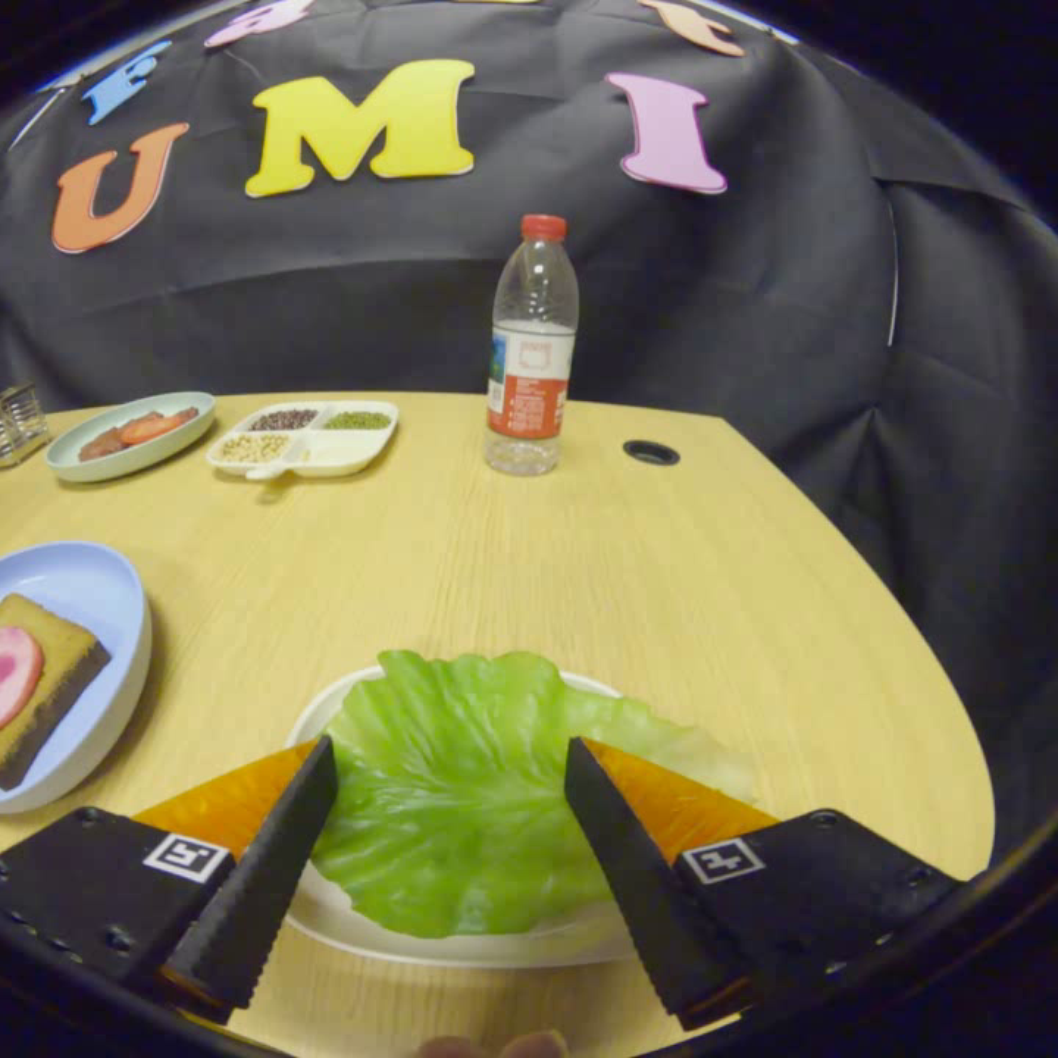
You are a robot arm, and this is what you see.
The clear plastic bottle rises 202 millimeters from the table.
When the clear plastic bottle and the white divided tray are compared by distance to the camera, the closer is the clear plastic bottle.
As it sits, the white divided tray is 18 millimeters tall.
